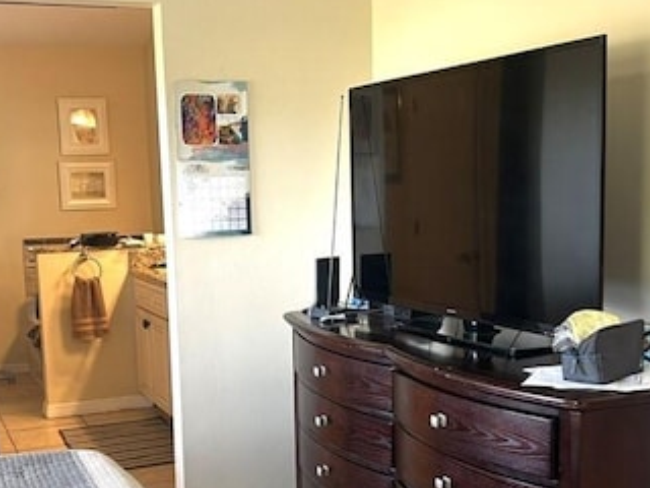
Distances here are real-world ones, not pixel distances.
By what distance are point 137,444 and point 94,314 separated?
982 millimetres

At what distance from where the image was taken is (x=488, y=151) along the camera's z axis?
2600 millimetres

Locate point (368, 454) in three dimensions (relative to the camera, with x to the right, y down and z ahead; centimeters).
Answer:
(13, 64, 286)

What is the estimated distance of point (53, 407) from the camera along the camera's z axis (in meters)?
5.69

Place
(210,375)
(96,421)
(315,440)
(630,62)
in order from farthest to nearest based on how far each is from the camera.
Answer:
(96,421) → (210,375) → (315,440) → (630,62)

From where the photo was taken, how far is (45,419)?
18.5ft

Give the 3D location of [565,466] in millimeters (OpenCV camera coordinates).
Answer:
(521, 483, 2058)

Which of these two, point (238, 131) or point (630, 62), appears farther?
point (238, 131)

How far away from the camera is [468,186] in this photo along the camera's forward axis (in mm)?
2699

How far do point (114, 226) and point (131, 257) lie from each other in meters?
1.58

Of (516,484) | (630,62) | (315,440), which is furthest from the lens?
(315,440)

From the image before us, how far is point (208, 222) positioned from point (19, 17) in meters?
2.86

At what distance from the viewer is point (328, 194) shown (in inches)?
154

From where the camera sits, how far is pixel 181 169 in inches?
144

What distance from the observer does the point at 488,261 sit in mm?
2633

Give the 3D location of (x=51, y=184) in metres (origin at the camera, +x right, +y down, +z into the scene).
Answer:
(-2.04, -0.44, 7.10)

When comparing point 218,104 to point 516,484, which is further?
point 218,104

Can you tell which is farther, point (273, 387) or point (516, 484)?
point (273, 387)

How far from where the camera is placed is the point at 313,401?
3.17 metres

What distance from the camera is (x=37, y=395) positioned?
20.6 ft

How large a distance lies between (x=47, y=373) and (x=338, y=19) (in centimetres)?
298

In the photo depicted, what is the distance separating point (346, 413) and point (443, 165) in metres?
0.81

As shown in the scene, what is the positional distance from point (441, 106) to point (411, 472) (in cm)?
104
